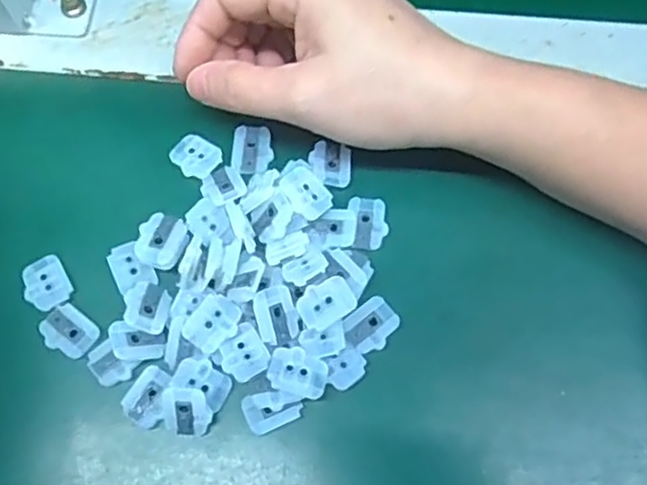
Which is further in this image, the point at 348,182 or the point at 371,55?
the point at 348,182

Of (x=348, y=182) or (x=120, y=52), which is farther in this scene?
(x=120, y=52)

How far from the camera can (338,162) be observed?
0.283 meters

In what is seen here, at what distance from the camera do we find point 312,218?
0.886 feet

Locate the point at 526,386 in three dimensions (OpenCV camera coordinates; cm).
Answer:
(7.9, 5.5, 25.8)

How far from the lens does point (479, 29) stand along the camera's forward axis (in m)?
0.312

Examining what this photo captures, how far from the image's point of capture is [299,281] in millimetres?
256

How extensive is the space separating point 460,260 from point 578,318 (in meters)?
0.052

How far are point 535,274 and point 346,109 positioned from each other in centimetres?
10.3

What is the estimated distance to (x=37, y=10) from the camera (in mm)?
316

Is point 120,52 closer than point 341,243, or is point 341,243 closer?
point 341,243

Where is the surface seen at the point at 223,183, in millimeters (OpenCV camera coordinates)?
(-42, -24, 279)

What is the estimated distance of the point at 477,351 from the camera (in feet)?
0.861

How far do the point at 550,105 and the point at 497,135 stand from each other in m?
0.021

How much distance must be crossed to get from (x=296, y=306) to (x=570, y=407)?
0.367ft

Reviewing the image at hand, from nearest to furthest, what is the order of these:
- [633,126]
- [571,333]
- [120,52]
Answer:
[633,126]
[571,333]
[120,52]

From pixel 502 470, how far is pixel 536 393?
3.2 cm

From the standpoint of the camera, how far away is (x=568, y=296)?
269 millimetres

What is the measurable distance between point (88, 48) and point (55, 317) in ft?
0.423

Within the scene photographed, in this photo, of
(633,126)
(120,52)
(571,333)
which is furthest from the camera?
(120,52)

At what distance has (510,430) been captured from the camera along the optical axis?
252 mm

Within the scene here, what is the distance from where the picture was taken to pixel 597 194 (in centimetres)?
24.4

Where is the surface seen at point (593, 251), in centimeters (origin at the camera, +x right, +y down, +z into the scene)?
(10.9, 0.4, 27.1)
